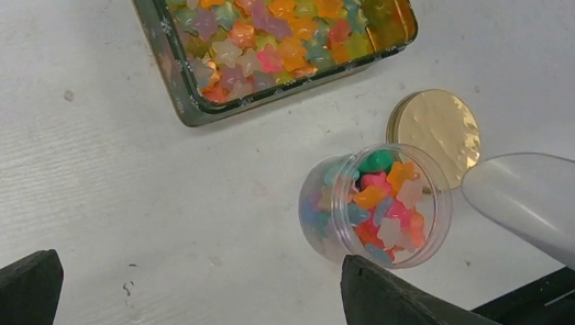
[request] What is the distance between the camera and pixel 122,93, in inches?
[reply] About 12 inches
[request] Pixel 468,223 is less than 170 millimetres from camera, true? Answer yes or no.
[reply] No
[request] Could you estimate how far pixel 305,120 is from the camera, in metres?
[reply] About 0.37 metres
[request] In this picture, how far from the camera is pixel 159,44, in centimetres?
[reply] About 30 centimetres
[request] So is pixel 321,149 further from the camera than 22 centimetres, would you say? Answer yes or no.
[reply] Yes
